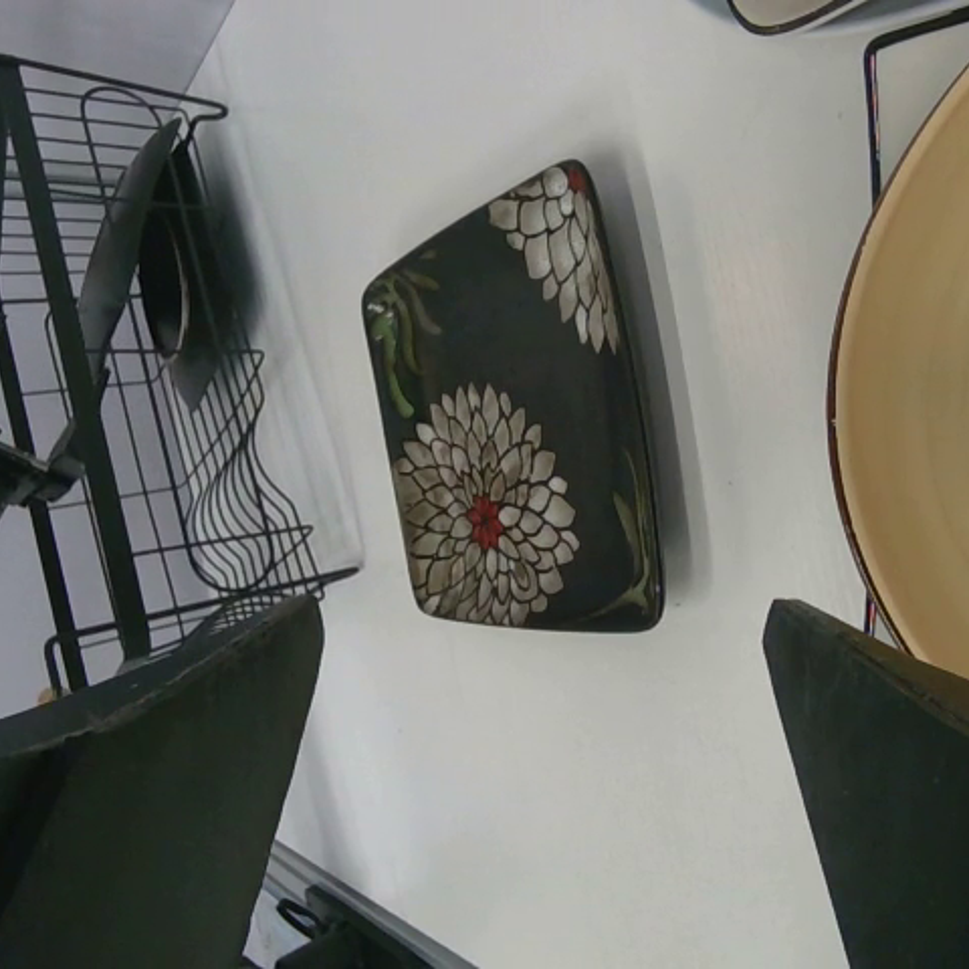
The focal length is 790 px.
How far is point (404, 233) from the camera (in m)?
0.447
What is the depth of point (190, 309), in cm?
61.0
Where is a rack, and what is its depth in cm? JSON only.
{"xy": [198, 540], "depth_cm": 84.1}
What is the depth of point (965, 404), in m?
0.195
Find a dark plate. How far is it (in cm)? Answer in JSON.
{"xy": [511, 402], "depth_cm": 37.6}
